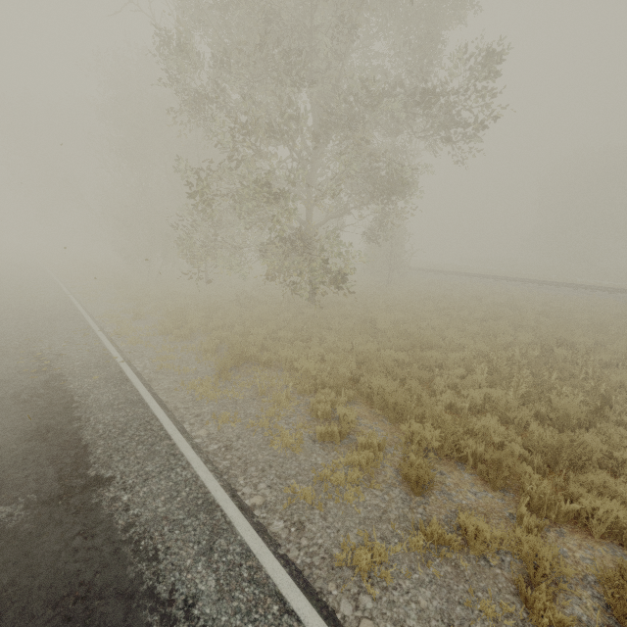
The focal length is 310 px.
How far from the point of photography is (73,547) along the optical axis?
3533mm

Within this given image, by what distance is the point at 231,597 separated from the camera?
3.15 metres

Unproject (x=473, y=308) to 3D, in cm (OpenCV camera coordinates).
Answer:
(822, -28, 1609)

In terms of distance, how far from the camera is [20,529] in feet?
12.1

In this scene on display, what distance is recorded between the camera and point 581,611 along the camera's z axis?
329cm

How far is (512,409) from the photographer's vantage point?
270 inches

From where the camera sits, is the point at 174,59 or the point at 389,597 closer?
the point at 389,597

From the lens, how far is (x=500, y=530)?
406 centimetres

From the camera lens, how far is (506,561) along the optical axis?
3.78 m

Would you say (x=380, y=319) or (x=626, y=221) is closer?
(x=380, y=319)

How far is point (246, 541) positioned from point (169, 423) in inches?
119

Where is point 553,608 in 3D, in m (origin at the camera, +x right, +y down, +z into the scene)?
(2.48, 3.06, 3.25)

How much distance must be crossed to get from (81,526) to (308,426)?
3640 mm

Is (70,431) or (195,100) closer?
(70,431)

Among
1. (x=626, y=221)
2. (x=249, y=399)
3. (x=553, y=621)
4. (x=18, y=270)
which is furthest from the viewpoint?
(x=626, y=221)

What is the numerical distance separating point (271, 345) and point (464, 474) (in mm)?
6465

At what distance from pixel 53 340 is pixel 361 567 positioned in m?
11.0

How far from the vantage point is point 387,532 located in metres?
4.10

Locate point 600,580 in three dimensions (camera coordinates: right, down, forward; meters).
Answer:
(3.30, 3.07, 3.61)

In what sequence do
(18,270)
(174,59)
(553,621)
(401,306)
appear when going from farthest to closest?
(18,270) > (401,306) > (174,59) > (553,621)

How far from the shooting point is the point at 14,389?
6.81 metres
